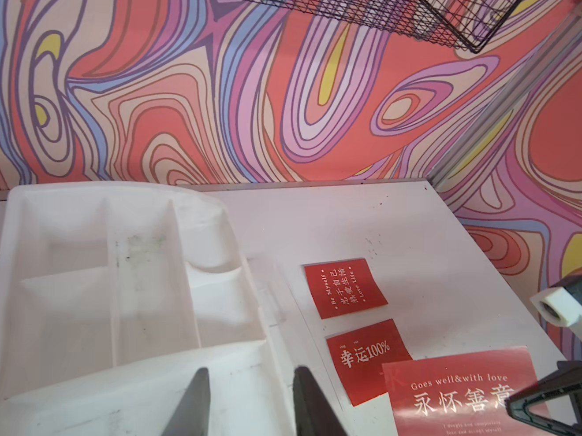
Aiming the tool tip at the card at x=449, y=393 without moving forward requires 21.1 cm right and 21.3 cm down.
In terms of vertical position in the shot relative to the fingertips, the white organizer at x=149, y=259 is further up.
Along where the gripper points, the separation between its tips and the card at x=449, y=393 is 14.0 cm.
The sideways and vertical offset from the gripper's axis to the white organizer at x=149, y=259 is 8.9 cm left and 5.9 cm down.
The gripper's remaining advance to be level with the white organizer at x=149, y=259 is 15.1 cm.
